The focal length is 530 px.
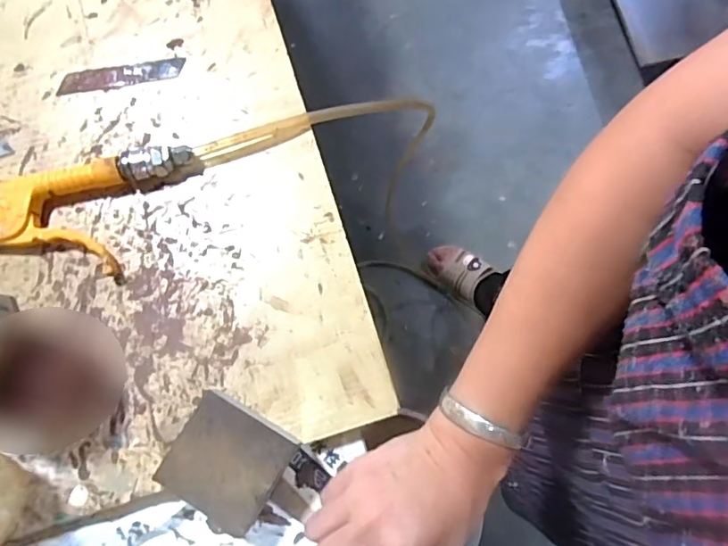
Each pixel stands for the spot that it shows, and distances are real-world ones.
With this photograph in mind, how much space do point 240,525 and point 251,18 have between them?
0.386 meters

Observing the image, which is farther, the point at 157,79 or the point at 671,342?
the point at 157,79

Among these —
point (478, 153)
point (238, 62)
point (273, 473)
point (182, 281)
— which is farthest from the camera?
point (478, 153)

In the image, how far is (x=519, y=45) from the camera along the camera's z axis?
151.6cm

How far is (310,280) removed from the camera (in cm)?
39.2

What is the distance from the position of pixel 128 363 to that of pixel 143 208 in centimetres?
11.7

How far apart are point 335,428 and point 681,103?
0.277m

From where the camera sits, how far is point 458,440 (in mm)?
323

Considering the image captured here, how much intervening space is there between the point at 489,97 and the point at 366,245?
54.4 cm

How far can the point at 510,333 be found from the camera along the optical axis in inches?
11.91

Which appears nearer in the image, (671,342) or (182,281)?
(671,342)

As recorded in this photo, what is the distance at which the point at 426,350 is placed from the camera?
1284 mm

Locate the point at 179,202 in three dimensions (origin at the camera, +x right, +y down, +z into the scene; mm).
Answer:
(-141, -54, 405)

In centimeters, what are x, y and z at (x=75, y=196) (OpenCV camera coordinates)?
(-21.9, -5.8, 40.1)

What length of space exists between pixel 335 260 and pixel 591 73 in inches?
53.12

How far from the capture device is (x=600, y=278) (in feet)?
0.907

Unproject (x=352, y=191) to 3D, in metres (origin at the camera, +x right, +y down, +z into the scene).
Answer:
(-0.029, -0.212, 1.375)

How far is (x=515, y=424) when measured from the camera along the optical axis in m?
0.310

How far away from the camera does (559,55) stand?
1.493m

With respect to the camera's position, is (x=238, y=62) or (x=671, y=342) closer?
(x=671, y=342)

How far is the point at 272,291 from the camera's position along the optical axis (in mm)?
389

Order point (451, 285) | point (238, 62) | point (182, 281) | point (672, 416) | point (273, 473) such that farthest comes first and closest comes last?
1. point (451, 285)
2. point (238, 62)
3. point (182, 281)
4. point (273, 473)
5. point (672, 416)

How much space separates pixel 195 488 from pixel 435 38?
57.48 inches
